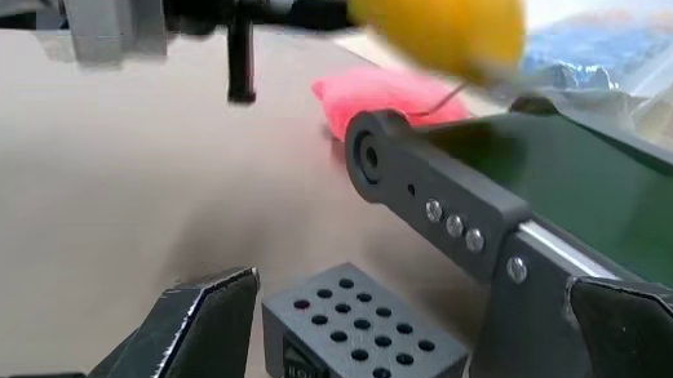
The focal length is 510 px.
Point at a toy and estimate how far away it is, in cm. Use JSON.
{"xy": [435, 10], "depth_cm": 18.6}
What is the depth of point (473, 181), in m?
0.183
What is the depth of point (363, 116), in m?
0.221
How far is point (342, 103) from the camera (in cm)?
32.5
